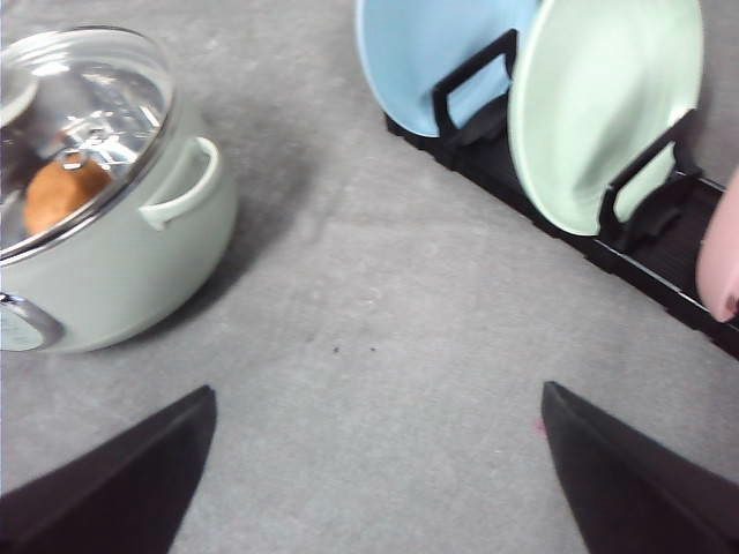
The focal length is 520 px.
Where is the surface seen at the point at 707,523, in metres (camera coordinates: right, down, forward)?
(0.045, 0.034, 0.072)

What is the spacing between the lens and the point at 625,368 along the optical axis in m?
0.372

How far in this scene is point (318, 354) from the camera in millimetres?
406

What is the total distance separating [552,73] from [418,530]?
12.35 inches

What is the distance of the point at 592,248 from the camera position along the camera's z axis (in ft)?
1.354

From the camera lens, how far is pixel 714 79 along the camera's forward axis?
515mm

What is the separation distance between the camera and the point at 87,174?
1.384ft

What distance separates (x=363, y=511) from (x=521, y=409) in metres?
0.128

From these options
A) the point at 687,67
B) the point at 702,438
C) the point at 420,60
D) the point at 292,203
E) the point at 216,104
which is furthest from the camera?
the point at 216,104

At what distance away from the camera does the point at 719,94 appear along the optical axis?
1.650 feet

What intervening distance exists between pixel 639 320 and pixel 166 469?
373 mm

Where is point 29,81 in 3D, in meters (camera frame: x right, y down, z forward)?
(-0.242, -0.134, 0.361)

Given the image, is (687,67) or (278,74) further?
(278,74)

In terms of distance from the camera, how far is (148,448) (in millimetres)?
93

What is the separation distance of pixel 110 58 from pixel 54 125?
90mm

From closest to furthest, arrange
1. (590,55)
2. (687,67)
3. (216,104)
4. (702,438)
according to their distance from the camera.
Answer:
(702,438)
(590,55)
(687,67)
(216,104)

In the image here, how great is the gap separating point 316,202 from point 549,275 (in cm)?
22.2

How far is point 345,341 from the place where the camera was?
0.410 metres

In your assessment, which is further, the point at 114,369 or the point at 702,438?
the point at 114,369

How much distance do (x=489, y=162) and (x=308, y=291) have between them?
0.665ft

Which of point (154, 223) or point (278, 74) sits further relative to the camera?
point (278, 74)

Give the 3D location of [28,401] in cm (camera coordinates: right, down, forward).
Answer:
(-28.3, 10.1, 42.3)

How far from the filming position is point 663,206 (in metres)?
0.419
